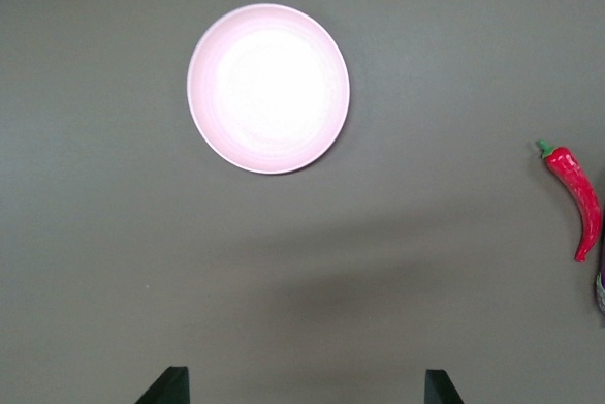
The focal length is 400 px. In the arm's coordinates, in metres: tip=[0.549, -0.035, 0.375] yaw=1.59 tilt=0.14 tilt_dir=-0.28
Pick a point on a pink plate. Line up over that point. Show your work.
Pink plate: at (267, 87)
Spot straight below the gripper: (337, 209)
Offset right in the image: about -0.084 m
Offset up in the image: about 0.157 m
Image right, in the arm's axes = (cos(yaw), sin(yaw)) = (cos(1.59), sin(1.59)) = (-0.019, 1.000)
Image up, in the arm's axes = (-sin(yaw), cos(yaw)) = (-1.000, -0.019)
Move = offset right * image right + offset up * image up = -0.084 * (-0.019, 1.000) + 0.157 * (-1.000, -0.019) = (-0.155, -0.087) m
New position = tip + move = (0.549, -0.035) + (-0.155, -0.087) = (0.394, -0.122) m
Distance to move = sqrt((-0.155)^2 + (-0.087)^2) = 0.178 m
Lined up already (within 0.02 m)? 0.178 >= 0.02, so no
